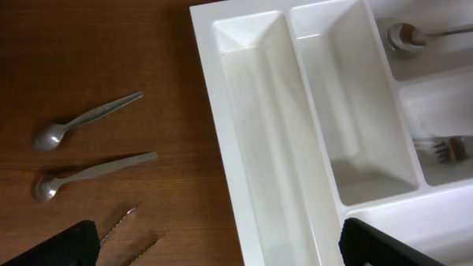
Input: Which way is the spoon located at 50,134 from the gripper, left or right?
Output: Easy: left.
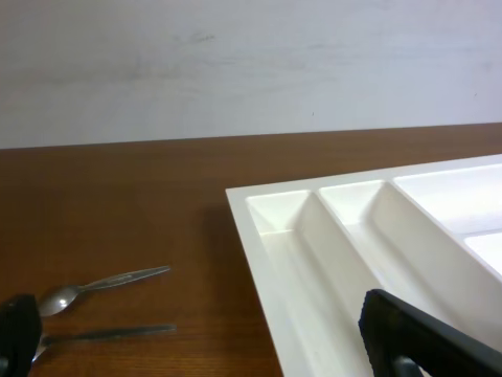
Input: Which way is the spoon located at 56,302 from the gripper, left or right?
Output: Easy: left.
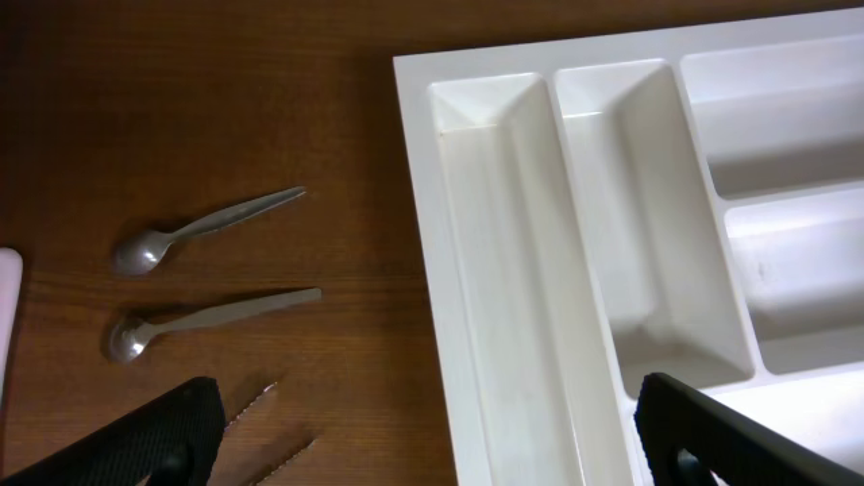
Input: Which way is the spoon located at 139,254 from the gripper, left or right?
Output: Easy: left.
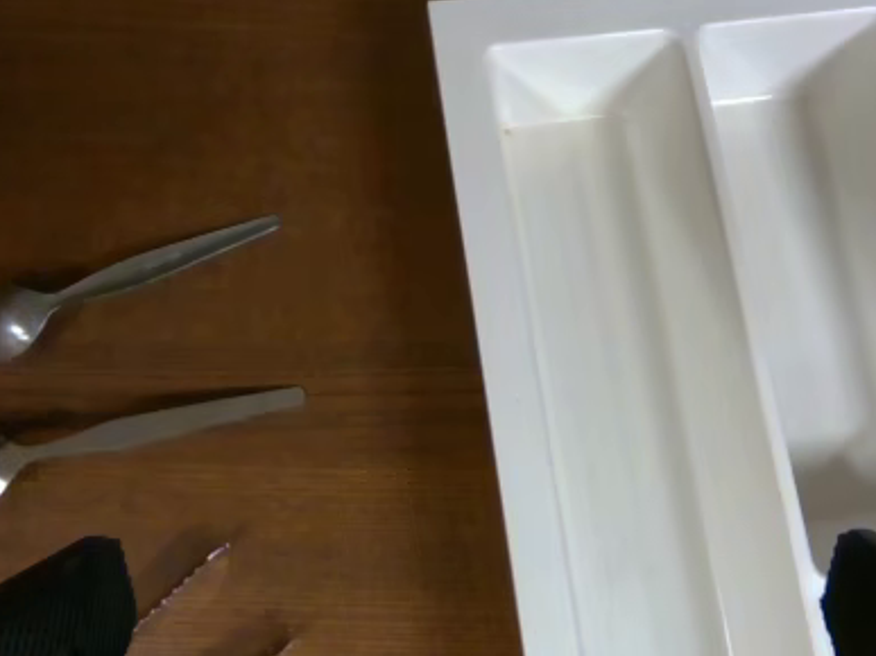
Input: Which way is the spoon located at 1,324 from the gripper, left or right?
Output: Easy: left.
